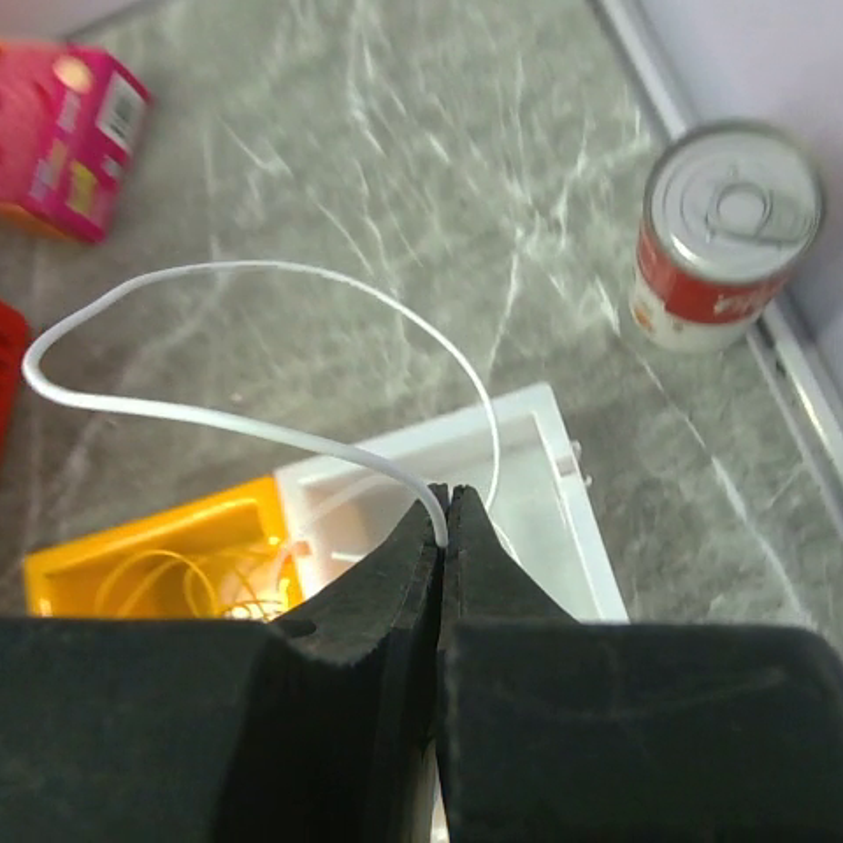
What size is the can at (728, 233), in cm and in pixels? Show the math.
Actual size ≈ 10.4 cm
Endpoints: (712, 350), (745, 122)
Size in the image = √((745 − 712)² + (350 − 122)²) = 230 px
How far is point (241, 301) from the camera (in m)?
0.395
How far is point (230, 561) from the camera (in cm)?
35.1
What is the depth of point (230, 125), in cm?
41.8
